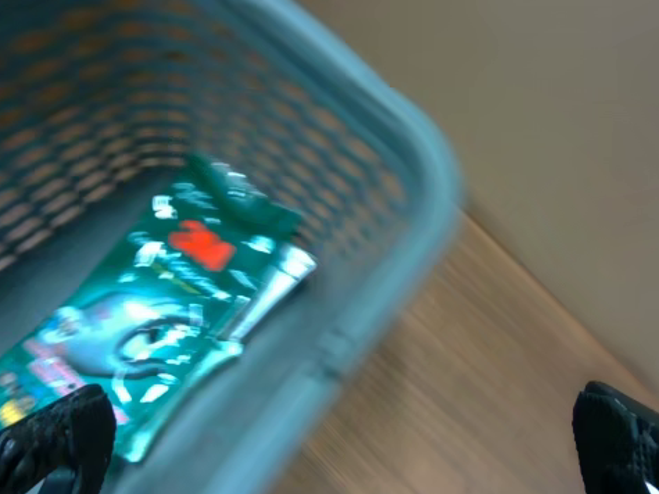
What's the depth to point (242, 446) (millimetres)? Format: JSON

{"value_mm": 206}

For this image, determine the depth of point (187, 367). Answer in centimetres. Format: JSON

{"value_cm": 39.9}

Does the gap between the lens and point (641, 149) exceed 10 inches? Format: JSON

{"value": true}

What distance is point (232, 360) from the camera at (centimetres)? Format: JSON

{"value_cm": 42.9}

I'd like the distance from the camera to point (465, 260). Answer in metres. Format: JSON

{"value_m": 0.612}

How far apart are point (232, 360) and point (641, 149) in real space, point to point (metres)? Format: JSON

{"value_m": 0.447}

